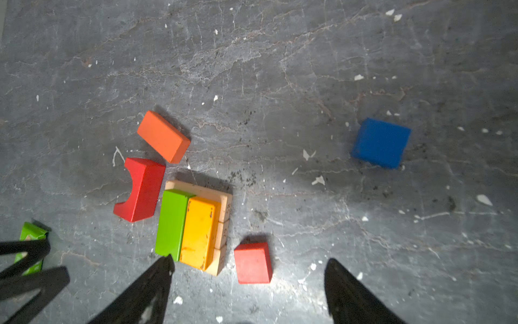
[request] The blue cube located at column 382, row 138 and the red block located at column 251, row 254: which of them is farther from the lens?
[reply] The red block
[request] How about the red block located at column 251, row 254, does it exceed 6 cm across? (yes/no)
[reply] No
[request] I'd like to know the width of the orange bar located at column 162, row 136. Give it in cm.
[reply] 3.2 cm
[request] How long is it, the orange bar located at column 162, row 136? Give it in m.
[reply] 0.062 m
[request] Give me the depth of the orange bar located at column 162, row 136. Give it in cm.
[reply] 20.0 cm
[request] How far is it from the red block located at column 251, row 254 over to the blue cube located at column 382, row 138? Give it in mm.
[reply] 141 mm
